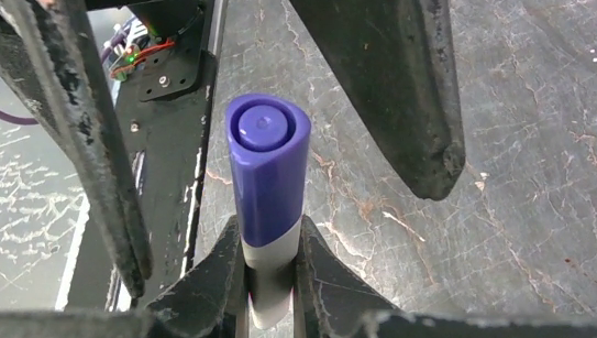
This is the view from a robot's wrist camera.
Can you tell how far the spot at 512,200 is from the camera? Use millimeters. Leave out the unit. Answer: 287
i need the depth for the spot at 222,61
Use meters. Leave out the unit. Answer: 0.457
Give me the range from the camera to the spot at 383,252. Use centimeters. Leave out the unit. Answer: 30.3
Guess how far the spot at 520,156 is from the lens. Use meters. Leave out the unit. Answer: 0.298
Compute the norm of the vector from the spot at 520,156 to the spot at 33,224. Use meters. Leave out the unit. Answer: 0.427
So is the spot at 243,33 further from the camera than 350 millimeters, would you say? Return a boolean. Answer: true
